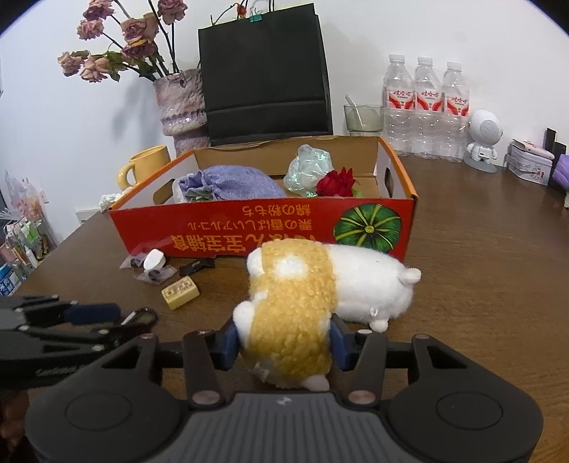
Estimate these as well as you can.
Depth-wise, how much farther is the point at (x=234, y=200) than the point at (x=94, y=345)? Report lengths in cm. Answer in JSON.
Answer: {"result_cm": 9.5}
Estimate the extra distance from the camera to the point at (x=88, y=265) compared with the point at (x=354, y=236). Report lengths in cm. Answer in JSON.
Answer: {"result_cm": 8.4}
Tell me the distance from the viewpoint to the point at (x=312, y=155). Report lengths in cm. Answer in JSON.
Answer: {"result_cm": 33.9}
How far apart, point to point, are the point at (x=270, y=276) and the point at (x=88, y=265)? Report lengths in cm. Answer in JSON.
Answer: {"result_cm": 32.4}
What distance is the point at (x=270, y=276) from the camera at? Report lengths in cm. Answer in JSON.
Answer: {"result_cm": 14.3}
